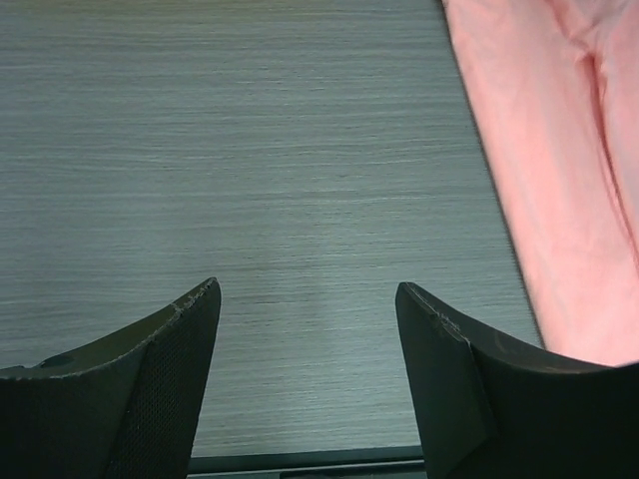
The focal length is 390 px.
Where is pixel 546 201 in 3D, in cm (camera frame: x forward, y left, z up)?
(37.8, -22.0, 4.0)

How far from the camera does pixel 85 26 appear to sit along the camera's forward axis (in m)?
0.385

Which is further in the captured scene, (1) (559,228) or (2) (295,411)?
(1) (559,228)

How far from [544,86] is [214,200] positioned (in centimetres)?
35.0

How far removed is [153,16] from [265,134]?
0.555 feet

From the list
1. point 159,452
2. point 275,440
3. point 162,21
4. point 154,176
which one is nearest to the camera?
point 159,452

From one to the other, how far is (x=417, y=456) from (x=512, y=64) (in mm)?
391

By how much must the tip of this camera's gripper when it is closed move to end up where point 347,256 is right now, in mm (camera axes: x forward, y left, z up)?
(213, -29, 4)

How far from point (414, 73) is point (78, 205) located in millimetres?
348

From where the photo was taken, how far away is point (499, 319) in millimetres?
360

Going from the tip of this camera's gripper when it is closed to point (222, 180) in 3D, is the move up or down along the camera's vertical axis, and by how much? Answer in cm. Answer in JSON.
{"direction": "up", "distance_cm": 7.6}

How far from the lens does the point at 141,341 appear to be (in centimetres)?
8.7

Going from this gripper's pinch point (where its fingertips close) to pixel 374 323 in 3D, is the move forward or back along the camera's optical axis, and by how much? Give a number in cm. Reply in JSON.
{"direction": "forward", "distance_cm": 20.5}

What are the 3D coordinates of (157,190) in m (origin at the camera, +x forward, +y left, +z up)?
(0.363, 0.152, 0.048)

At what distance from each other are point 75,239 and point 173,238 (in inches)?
3.48

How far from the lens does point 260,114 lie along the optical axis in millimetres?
379

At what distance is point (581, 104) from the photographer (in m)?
0.395

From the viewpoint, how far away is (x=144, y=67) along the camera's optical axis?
0.381 metres

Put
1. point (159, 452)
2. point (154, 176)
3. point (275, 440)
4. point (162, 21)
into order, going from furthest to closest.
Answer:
point (162, 21)
point (154, 176)
point (275, 440)
point (159, 452)

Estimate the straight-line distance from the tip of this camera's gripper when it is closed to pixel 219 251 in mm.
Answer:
227

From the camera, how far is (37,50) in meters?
0.379

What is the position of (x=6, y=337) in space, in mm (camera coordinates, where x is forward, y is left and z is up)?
(338, 274, -84)

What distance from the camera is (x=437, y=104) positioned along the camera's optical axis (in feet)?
1.276

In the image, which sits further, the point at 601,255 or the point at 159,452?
the point at 601,255

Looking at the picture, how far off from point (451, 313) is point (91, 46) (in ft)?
1.426

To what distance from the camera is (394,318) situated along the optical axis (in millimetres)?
356

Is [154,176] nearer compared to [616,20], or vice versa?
[154,176]
